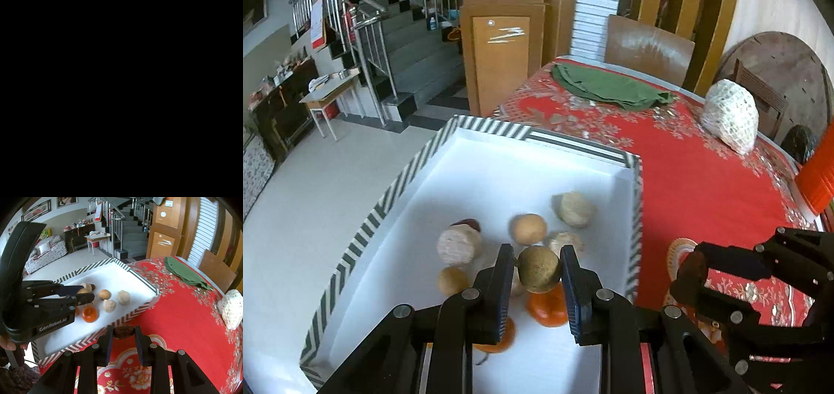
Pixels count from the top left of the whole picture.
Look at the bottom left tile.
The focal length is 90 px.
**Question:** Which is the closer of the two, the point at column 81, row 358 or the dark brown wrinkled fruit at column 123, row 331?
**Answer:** the point at column 81, row 358

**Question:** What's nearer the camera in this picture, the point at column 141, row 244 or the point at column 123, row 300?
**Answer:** the point at column 123, row 300

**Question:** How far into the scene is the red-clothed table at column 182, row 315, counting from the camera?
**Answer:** 0.214 m

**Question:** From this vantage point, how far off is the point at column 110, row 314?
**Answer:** 0.211 m

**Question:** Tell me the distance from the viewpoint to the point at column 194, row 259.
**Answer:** 0.670 m

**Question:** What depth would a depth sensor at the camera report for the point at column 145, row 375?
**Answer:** 0.134 m

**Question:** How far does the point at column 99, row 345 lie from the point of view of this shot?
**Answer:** 0.078 m

